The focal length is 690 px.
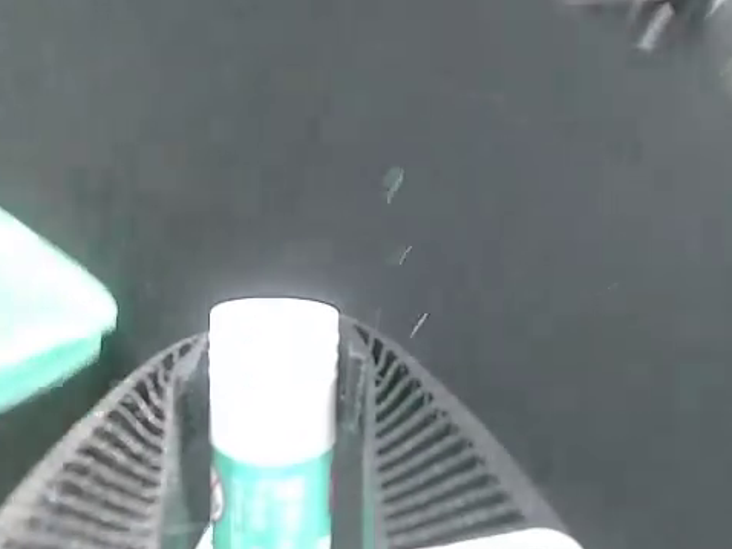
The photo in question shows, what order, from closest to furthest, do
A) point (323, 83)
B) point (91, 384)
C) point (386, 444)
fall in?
point (386, 444)
point (91, 384)
point (323, 83)

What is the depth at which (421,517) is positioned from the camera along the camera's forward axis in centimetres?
8.8

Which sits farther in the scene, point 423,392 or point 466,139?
point 466,139

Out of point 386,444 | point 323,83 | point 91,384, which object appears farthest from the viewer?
point 323,83

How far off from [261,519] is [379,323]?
0.587 ft

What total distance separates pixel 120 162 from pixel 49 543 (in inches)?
9.29

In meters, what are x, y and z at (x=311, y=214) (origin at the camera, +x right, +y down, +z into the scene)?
(-0.024, -0.027, 0.309)

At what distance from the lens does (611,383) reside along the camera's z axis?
318mm

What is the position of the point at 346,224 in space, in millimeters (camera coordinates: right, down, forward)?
(-9, -23, 311)

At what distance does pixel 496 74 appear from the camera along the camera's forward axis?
0.37 metres

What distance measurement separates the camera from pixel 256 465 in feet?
0.39

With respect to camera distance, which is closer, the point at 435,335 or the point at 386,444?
the point at 386,444

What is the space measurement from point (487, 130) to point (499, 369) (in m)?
0.12

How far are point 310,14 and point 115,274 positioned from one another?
16.9 cm

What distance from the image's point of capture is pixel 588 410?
309mm

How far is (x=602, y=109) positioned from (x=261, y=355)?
12.36 inches

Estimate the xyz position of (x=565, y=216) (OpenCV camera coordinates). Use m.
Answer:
(0.097, -0.028, 0.345)

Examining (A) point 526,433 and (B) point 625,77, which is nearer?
(A) point 526,433

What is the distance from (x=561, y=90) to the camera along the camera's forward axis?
14.77 inches

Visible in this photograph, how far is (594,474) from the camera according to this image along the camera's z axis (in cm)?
29.9

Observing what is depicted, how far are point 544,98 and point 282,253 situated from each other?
0.17 m

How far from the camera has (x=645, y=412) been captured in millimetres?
317

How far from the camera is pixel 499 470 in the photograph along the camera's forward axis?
9.6 centimetres
